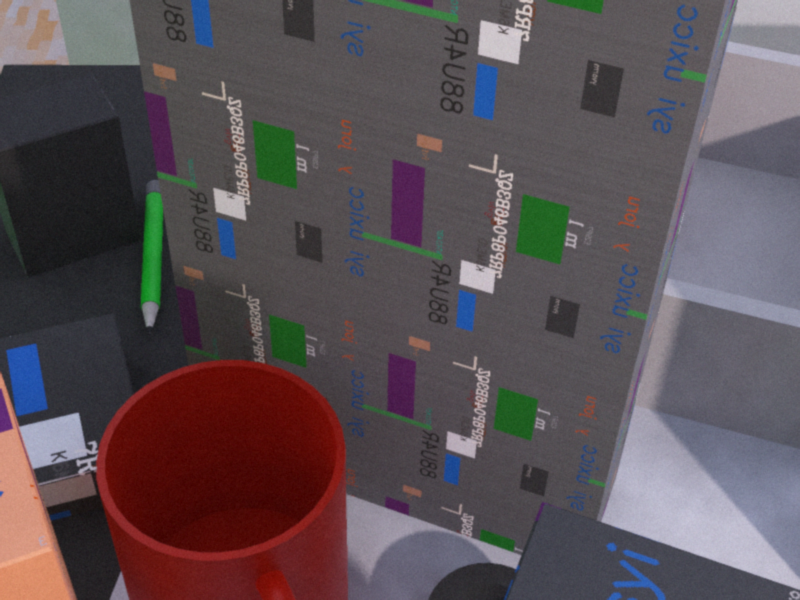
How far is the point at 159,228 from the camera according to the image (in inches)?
24.90

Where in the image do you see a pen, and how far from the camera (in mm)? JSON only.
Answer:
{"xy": [152, 254], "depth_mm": 617}

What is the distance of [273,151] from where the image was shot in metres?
0.400

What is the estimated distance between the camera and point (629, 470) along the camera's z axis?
54.0cm

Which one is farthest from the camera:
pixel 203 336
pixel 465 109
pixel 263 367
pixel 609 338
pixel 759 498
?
pixel 759 498

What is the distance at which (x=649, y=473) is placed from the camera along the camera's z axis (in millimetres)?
539

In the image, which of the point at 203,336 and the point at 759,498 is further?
the point at 759,498

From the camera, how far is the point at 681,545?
0.513m

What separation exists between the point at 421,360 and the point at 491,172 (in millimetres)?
99

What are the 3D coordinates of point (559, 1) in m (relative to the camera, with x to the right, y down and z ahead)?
(0.042, -0.080, 0.321)

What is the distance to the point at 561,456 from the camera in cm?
45.2

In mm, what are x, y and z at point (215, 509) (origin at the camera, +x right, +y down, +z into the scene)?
(-79, 89, 513)

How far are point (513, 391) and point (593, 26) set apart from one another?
0.514 ft

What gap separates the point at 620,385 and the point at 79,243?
0.320 m

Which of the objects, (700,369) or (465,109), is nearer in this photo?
(465,109)

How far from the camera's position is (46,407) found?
0.524m

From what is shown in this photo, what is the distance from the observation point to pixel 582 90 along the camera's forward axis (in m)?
0.337

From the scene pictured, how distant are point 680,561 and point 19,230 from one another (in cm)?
42.1
